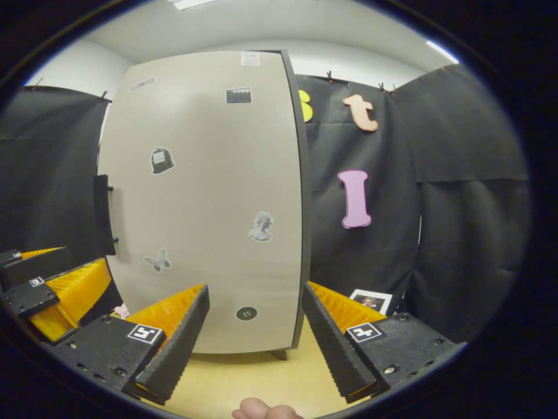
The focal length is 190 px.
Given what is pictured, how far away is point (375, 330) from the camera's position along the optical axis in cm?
6.6

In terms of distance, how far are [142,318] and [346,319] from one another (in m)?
0.122

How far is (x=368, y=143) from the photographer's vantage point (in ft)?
2.666

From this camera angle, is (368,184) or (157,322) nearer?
(157,322)

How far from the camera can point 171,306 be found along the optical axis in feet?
0.304

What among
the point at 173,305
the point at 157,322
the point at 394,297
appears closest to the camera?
the point at 157,322

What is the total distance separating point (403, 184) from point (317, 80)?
81.6cm

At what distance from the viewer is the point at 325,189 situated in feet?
2.646

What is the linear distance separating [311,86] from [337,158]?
0.530 metres

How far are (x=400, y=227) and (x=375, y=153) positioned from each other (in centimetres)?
42.0

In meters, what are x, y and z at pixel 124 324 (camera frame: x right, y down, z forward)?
(-0.075, 0.067, 0.051)

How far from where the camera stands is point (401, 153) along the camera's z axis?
79.7cm

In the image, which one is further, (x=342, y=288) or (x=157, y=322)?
(x=342, y=288)

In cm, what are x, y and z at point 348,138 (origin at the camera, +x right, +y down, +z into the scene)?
(35.5, -39.6, 81.9)

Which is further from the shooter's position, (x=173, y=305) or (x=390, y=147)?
(x=390, y=147)

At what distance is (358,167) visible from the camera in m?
0.809

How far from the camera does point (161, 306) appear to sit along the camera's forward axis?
0.294 ft

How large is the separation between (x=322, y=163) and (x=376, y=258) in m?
0.564

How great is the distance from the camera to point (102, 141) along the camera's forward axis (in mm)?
153

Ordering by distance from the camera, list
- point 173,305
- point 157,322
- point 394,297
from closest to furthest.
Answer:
point 157,322, point 173,305, point 394,297

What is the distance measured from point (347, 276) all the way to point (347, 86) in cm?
118.0

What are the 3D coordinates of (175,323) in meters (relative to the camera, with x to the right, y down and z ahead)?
(-0.056, 0.074, 0.075)

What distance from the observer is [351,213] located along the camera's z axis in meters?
0.792
